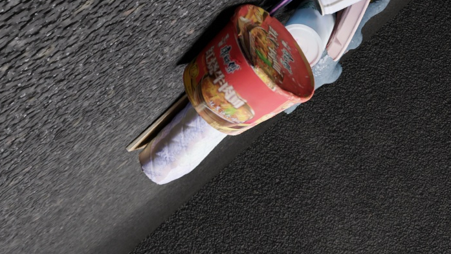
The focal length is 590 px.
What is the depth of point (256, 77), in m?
0.666
